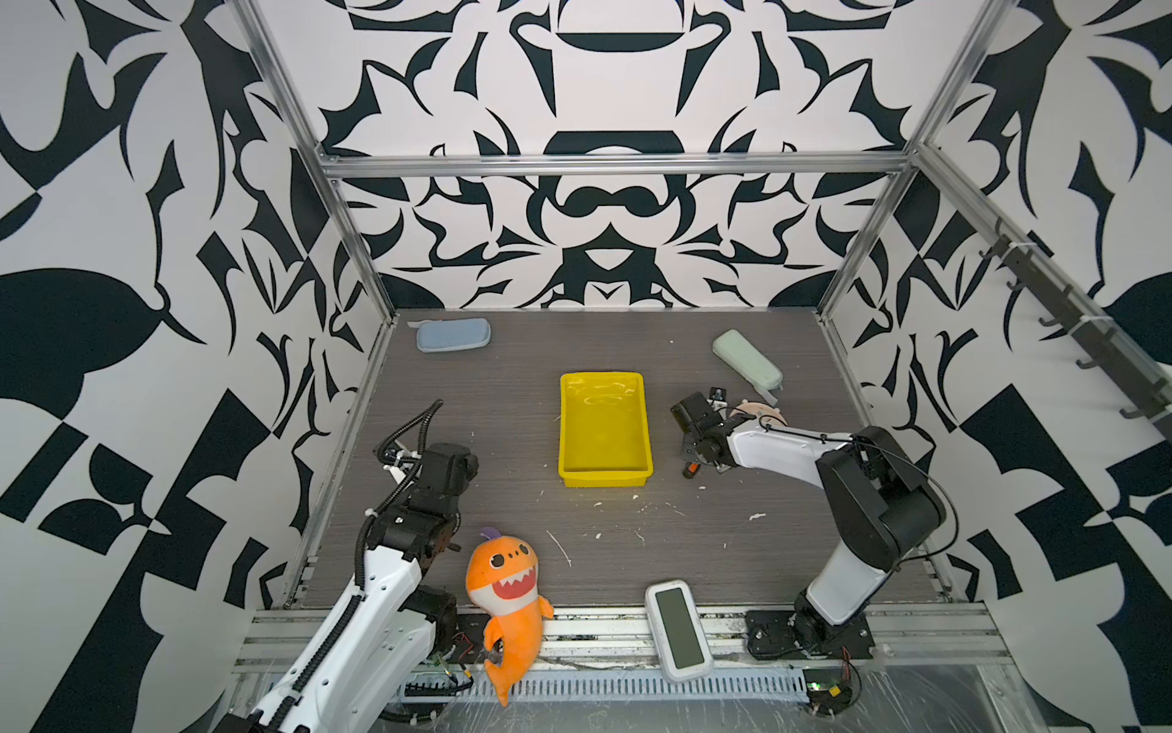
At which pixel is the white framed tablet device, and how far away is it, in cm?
(680, 636), 71.4 cm
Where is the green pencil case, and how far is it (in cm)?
(758, 371), 108.5 cm
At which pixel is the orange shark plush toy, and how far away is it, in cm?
(502, 575), 73.4 cm
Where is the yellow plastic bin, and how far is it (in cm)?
(604, 439), 100.4 cm
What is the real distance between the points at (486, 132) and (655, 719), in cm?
105.7
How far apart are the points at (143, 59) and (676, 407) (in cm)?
88.5
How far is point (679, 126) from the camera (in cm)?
91.2
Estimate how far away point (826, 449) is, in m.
0.53
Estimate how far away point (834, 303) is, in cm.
122.7
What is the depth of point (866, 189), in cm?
101.6
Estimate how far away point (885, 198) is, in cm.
100.7
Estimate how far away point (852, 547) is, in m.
0.51
